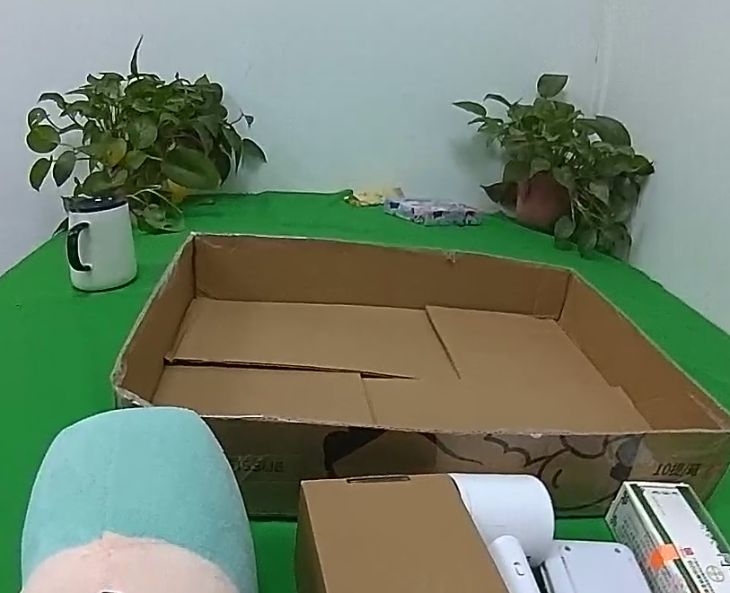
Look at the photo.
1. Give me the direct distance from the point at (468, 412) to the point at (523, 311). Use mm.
approx 269 mm
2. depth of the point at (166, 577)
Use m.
Around 0.138 m.
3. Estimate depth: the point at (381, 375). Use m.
The camera is 0.479 m from the point at (381, 375).
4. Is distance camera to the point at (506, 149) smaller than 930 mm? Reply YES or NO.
NO
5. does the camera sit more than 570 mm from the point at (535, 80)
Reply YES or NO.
YES
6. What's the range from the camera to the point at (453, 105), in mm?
Depth: 1420 mm.
